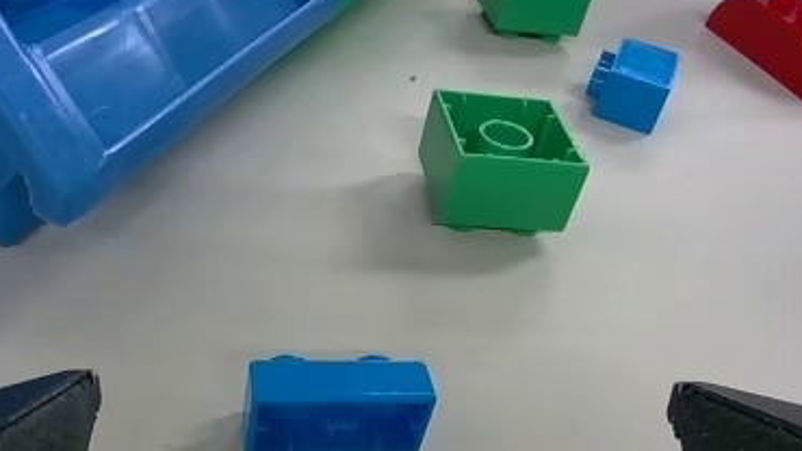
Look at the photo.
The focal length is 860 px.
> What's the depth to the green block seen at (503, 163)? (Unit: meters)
around 0.197 meters
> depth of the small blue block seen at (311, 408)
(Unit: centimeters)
around 14.5 centimeters
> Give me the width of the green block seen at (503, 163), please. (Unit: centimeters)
around 4.2 centimeters
